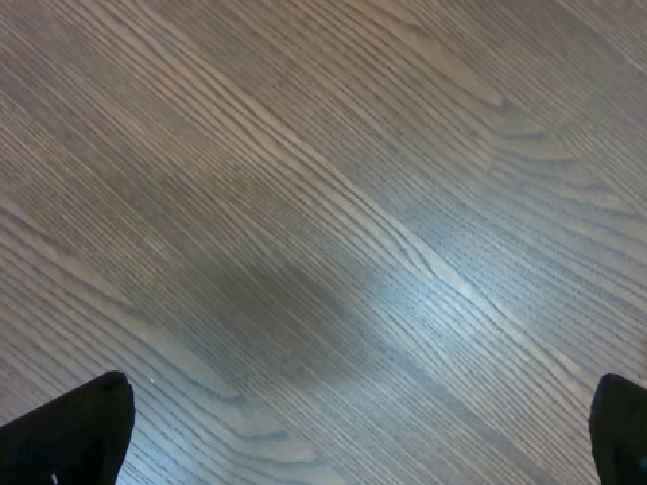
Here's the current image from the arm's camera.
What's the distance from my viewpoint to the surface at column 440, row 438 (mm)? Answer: about 300 millimeters
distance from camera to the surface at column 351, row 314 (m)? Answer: about 0.307 meters
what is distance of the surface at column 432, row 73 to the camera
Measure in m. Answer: about 0.320 meters
